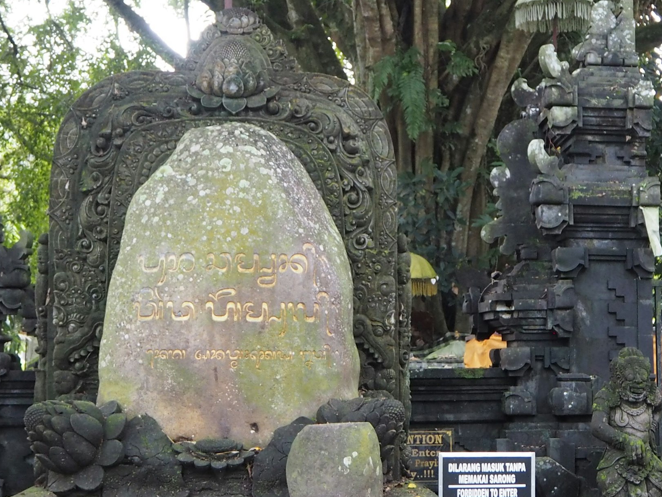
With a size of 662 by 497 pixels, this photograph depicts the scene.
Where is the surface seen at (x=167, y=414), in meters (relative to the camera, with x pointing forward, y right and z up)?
(5.54, -0.71, -0.73)

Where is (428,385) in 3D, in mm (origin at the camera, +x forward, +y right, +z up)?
(6692, 538, -747)

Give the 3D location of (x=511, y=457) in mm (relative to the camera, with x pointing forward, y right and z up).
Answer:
(5980, 887, -1025)

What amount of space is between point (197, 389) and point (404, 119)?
6270 mm

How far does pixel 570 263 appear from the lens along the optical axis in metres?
6.68

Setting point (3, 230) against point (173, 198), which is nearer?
point (173, 198)

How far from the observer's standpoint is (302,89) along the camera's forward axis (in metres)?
6.18

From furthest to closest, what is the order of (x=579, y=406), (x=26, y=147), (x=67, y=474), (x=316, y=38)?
1. (x=26, y=147)
2. (x=316, y=38)
3. (x=579, y=406)
4. (x=67, y=474)

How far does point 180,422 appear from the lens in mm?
5530

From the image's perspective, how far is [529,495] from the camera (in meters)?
6.00

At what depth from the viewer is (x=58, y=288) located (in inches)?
236

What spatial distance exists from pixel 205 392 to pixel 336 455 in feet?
2.68

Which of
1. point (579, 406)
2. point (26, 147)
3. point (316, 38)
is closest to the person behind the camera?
point (579, 406)

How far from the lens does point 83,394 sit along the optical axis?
596 cm

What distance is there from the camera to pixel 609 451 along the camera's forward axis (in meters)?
6.32

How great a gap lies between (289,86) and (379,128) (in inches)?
19.6

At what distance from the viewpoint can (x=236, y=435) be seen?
5.52m

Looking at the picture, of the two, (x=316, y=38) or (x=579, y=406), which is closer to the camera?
(x=579, y=406)

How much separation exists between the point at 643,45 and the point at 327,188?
7134 millimetres

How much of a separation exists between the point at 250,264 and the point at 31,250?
1.81 meters

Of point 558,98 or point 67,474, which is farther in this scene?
point 558,98

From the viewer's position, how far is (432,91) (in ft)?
36.9

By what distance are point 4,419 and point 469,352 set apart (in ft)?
13.2
